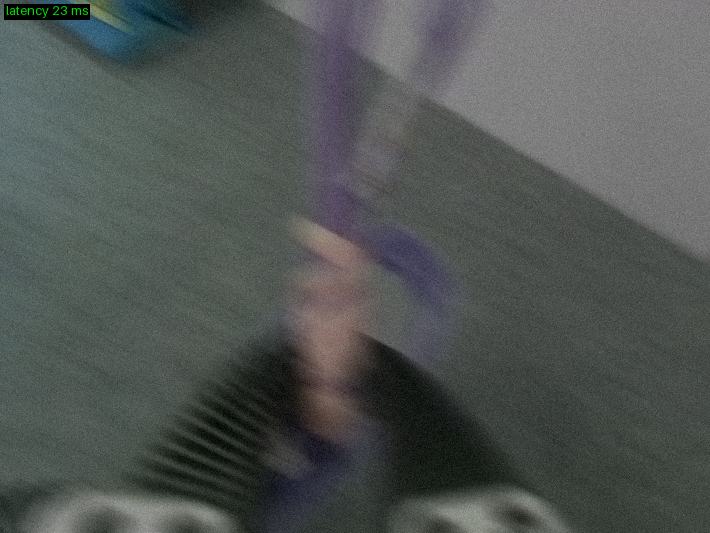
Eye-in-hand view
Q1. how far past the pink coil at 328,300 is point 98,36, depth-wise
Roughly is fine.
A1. roughly 0.32 m

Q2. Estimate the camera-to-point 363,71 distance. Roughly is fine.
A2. roughly 0.47 m

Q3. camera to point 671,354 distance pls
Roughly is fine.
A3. roughly 0.37 m

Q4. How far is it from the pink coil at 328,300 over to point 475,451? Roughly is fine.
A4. roughly 0.04 m

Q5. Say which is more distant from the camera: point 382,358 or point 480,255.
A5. point 480,255

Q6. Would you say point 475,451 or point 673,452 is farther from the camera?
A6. point 673,452

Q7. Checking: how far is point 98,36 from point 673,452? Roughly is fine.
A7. roughly 0.56 m

